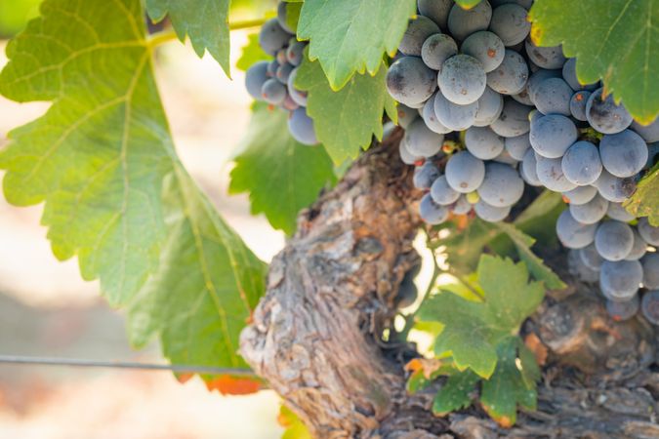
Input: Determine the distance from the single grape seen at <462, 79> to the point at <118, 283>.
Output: approximately 16.0 cm
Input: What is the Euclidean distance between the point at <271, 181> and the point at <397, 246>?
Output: approximately 7.1 cm
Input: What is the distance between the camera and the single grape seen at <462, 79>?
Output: approximately 31.2 cm
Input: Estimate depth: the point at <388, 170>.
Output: approximately 40.8 cm
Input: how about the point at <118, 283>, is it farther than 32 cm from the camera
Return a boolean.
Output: true
